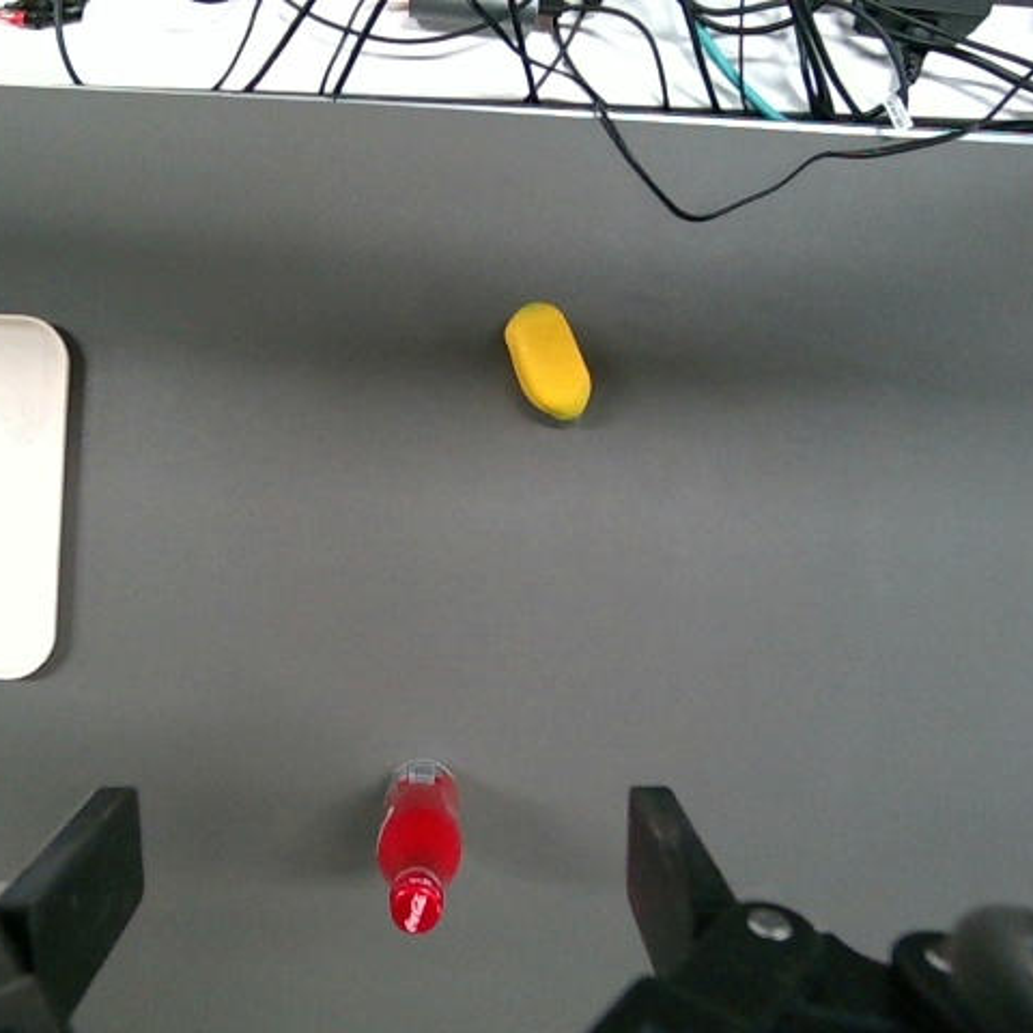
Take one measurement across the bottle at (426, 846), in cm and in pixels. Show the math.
Actual span ≈ 5.1 cm
Opposite edges: (377, 846), (461, 846)
Span in the image = 461 − 377 = 84 px
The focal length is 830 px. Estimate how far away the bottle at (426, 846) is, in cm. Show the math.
Distance = focal length × actual span ÷ span in the image = 830 × 5.1 ÷ 84 = 50.4 cm
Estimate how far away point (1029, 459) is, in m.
0.616
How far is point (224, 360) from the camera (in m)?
0.614
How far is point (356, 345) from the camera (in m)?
0.615
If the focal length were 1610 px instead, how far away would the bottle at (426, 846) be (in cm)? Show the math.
Distance = focal length × actual span ÷ span in the image = 1610 × 5.1 ÷ 84 = 97.8 cm
